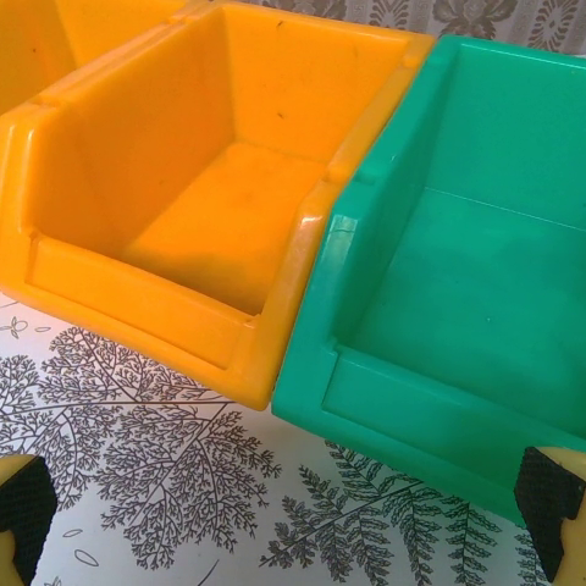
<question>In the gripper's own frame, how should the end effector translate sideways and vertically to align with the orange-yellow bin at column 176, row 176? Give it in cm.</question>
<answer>left 5.5 cm, up 2.0 cm</answer>
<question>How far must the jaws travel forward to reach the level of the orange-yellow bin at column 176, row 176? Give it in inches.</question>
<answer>~7.5 in</answer>
